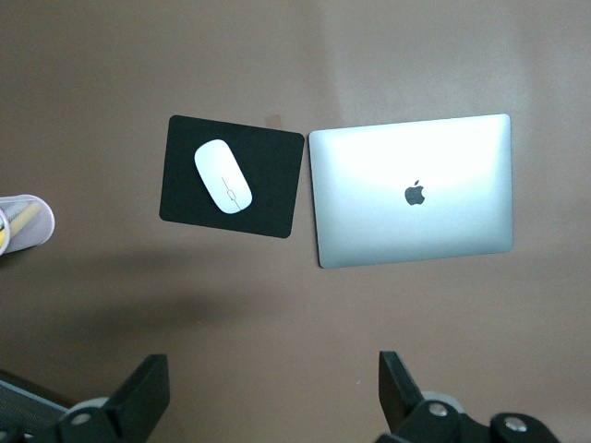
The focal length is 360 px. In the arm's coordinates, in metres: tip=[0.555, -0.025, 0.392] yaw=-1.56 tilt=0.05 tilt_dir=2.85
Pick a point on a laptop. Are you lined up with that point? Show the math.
Laptop: at (413, 191)
Going straight down, the gripper lands at: (295, 230)
Gap right in the picture ≈ 0.181 m
Gap up in the picture ≈ 0.057 m
Picture right, in the arm's axes = (cos(yaw), sin(yaw)) = (cos(-1.56), sin(-1.56)) = (0.011, -1.000)
Picture up, in the arm's axes = (-sin(yaw), cos(yaw)) = (1.000, 0.011)
Move = gap right × picture right + gap up × picture up = 0.181 × (0.011, -1.000) + 0.057 × (1.000, 0.011) = (0.059, -0.180) m
Target = tip + move = (0.555, -0.025) + (0.059, -0.180) = (0.614, -0.205) m
Distance to move = √(0.059² + (-0.180)²) = 0.189 m
Lined up (within 0.02 m)? 0.189 ≥ 0.02, so no
